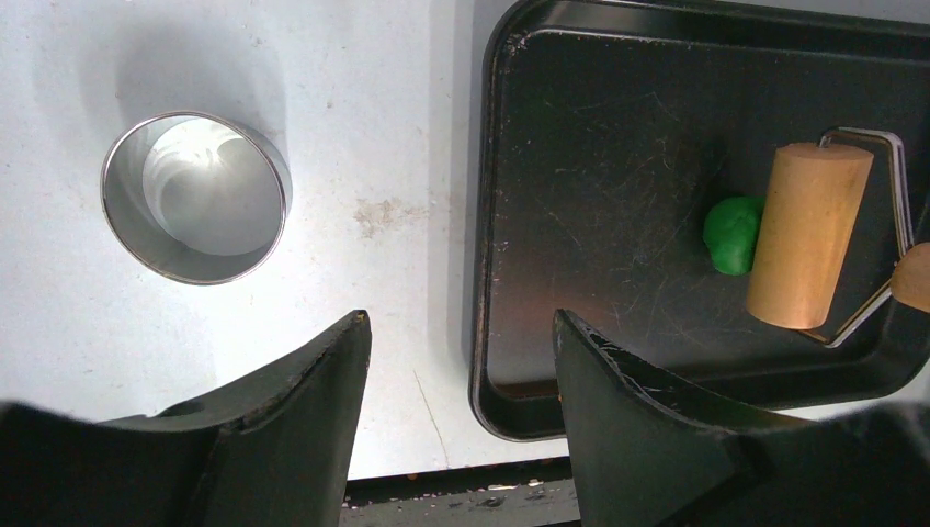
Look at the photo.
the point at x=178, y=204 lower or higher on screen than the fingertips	Higher.
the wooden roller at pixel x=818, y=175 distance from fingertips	20 cm.
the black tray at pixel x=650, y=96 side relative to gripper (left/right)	Right.
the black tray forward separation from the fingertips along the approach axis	15 cm.
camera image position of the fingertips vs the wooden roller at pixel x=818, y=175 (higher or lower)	Lower.
